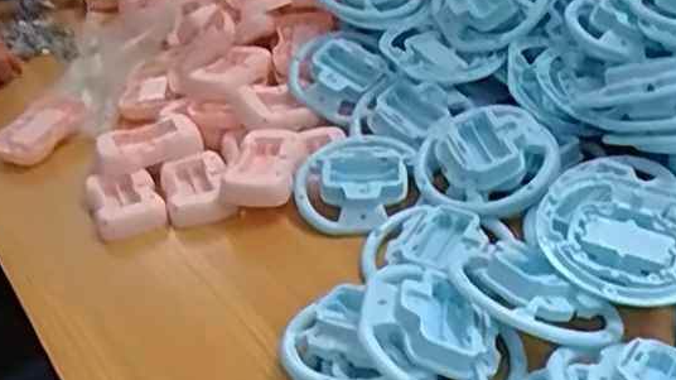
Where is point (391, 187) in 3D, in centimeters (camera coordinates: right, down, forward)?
(3.9, -0.2, 58.5)

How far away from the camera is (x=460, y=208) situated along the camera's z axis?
55.1 cm

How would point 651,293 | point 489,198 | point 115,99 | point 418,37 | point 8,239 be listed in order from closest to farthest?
point 651,293 → point 489,198 → point 8,239 → point 418,37 → point 115,99

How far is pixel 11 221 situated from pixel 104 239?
0.334 feet

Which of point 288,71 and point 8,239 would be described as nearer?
point 8,239

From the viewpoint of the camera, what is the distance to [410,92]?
2.144ft

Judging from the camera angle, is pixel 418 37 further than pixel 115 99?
No

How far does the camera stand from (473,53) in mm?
673

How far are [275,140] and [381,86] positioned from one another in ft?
0.356

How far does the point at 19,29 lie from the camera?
3.218ft

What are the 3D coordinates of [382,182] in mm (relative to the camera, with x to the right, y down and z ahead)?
(33, -6, 584)

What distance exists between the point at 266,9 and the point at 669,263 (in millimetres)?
466

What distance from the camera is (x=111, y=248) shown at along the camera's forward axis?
593mm

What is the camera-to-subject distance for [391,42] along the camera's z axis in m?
0.684

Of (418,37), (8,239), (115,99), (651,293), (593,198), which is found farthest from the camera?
(115,99)

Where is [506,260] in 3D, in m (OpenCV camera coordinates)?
(0.097, 0.041, 0.459)

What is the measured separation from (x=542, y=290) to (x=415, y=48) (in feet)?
1.006

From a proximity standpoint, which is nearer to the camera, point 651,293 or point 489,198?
point 651,293

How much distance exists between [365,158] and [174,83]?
0.268m

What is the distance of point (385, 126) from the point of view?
0.650 m

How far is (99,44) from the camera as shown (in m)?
0.899

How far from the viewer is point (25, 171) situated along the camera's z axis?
0.707 meters

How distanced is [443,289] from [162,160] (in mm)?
302
